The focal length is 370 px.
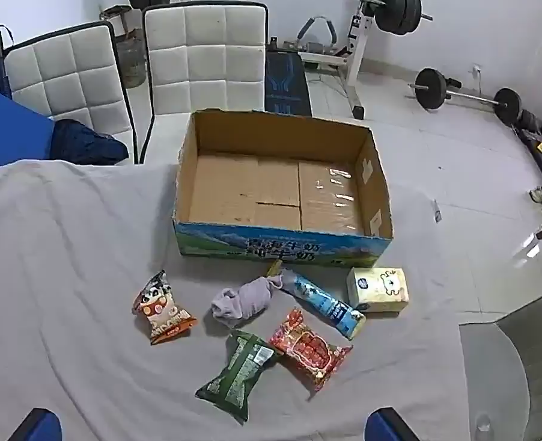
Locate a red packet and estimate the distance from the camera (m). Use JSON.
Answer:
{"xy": [307, 348], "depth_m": 0.510}

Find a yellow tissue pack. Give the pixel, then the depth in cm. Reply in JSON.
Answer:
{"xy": [380, 292], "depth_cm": 56.6}

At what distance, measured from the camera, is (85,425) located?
0.40 meters

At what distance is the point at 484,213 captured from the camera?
1.80 m

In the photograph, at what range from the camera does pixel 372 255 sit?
1.869ft

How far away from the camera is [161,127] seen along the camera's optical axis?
1200mm

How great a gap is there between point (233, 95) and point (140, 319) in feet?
3.07

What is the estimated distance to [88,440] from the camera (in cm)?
39.0

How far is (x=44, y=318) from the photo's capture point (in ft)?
1.57

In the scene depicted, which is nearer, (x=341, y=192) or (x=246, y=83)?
(x=341, y=192)

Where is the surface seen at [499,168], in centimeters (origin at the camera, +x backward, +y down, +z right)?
(-207.7, -41.4, 149.4)

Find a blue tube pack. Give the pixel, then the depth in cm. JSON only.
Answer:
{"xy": [321, 304], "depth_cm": 55.8}

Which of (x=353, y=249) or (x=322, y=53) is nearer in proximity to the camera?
(x=353, y=249)

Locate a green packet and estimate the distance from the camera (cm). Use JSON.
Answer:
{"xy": [238, 375], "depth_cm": 46.3}

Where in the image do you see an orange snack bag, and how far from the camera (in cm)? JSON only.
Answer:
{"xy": [163, 310], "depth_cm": 48.9}

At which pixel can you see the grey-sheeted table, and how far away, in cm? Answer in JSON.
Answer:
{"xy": [18, 266], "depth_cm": 51.9}

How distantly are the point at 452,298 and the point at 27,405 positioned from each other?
0.73 m

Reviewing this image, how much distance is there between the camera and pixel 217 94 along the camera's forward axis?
1.22 m

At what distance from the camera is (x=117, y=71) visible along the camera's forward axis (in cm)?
102.1

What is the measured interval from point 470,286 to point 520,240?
59.5 centimetres

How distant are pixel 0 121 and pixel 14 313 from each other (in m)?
0.63

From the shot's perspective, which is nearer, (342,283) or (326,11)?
(342,283)

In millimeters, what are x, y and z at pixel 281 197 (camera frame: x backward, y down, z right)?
(-667, -43, 19)
